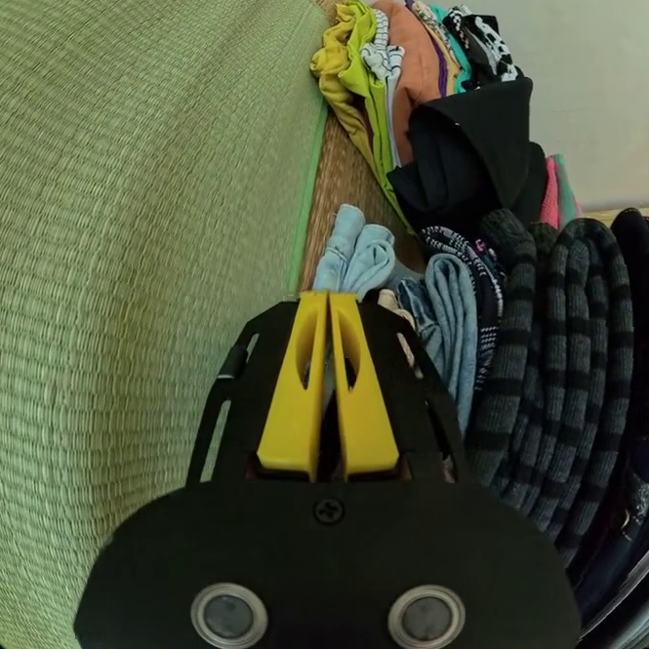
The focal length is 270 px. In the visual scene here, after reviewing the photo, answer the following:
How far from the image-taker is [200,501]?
0.164 feet

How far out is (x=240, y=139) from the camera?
6.17 inches

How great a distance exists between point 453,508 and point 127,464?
0.133 metres

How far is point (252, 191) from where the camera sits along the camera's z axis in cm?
17.4

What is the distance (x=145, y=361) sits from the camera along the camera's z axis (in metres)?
0.117

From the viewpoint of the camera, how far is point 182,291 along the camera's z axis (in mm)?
133

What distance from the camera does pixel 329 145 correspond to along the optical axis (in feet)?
0.826

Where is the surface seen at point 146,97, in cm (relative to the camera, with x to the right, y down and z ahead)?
(-9.7, -11.9, 9.5)

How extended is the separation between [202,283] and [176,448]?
95mm

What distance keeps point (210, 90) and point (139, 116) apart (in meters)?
0.061

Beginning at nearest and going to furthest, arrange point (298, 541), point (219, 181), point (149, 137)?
point (298, 541) → point (149, 137) → point (219, 181)

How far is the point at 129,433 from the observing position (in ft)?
0.341

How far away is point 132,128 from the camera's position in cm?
9.4

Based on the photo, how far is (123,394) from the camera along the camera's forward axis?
102mm

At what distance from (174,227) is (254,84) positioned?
14.4cm

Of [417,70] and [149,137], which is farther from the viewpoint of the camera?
[417,70]

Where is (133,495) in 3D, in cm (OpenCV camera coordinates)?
(-9.4, 8.6, 10.1)

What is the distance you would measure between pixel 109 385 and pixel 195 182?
0.374 ft

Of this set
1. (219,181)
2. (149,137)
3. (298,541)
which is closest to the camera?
(298,541)

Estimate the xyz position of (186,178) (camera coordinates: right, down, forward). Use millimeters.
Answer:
(-77, -80, 127)

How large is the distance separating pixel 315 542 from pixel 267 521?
0.011 m

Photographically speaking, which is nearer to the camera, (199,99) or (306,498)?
(306,498)

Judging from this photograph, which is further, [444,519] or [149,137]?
[149,137]
